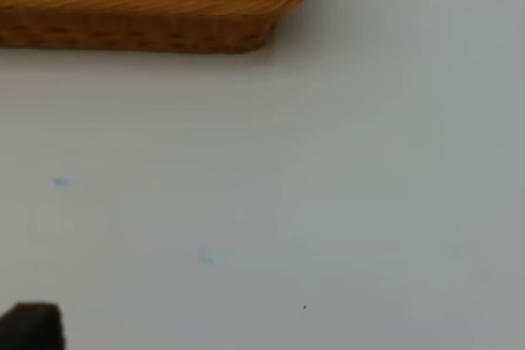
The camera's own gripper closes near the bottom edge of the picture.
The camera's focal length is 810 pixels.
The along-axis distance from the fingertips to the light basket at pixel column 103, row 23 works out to 16.0 inches.
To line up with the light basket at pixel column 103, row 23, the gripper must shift left.
